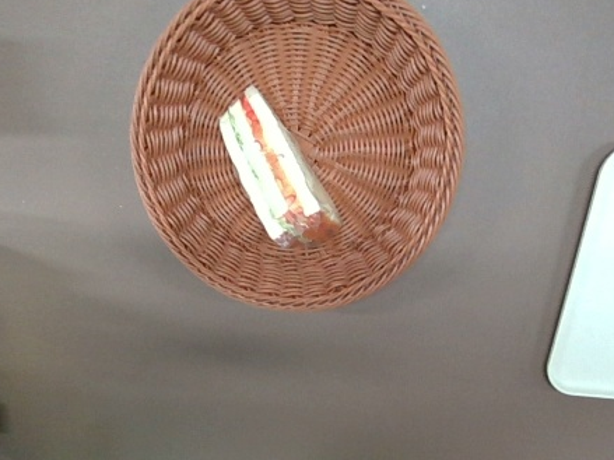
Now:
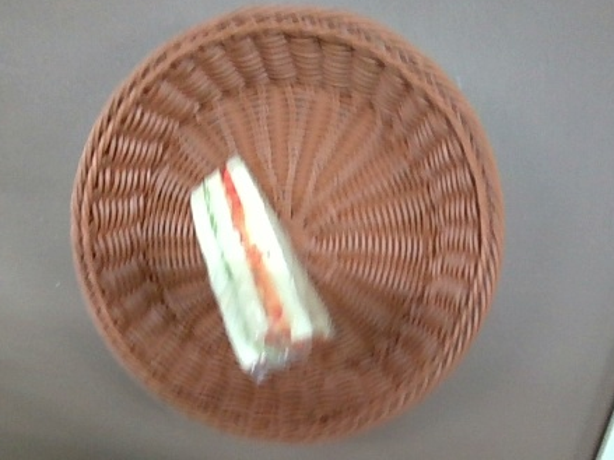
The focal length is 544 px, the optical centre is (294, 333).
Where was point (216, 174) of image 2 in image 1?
[237, 101]
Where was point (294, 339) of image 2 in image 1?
[307, 214]
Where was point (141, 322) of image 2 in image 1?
[191, 226]
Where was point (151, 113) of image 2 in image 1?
[184, 58]
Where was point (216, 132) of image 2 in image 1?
[233, 68]
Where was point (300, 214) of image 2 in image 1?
[305, 128]
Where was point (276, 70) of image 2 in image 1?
[275, 12]
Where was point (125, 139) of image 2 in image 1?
[165, 80]
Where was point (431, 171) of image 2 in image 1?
[405, 82]
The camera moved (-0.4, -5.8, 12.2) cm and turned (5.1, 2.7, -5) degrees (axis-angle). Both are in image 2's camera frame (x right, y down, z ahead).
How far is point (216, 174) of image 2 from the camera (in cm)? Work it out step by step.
Match in image 1: (237, 101)
Lens distortion: small
Without the rotation = (237, 101) rotated by (-5.1, -2.7, 5) degrees = (231, 150)
Disparity in y = 150 - 174 = -24 px
Pixels from centre = 150 - 333 = -183 px
Depth = (focal length · move down - pixels from centre · move ahead) / disparity = (544 · (-5.8) - (-183) · 12.2) / (-24) = (-3155.2 - (-2232.6)) / (-24) = -922.6 / (-24) = 38.4 cm
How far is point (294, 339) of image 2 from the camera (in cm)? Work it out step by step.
Match in image 1: (307, 214)
Lens distortion: small
Without the rotation = (307, 214) rotated by (-5.1, -2.7, 5) degrees = (289, 264)
Disparity in y = 264 - 339 = -75 px
Pixels from centre = 264 - 333 = -69 px
Depth = (focal length · move down - pixels from centre · move ahead) / disparity = (544 · (-5.8) - (-69) · 12.2) / (-75) = (-3155.2 - (-841.8)) / (-75) = -2313.4 / (-75) = 30.8 cm
